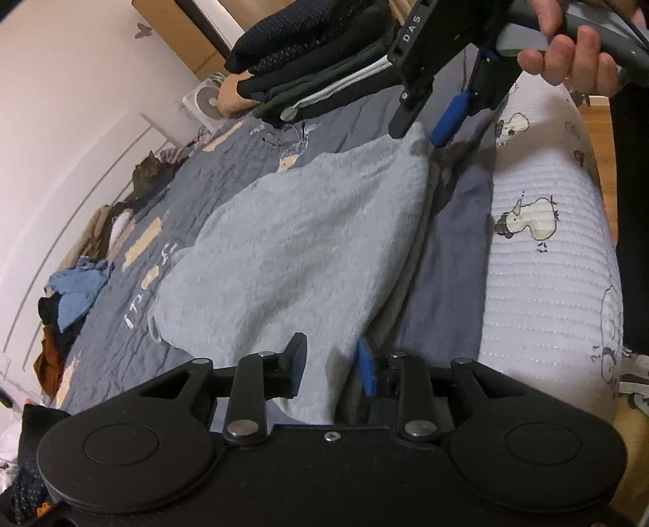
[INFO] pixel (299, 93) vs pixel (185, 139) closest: Pixel (299, 93)
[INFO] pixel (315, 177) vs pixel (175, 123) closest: Pixel (315, 177)
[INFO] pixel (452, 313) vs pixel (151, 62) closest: Pixel (452, 313)
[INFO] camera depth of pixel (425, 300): 22 centimetres
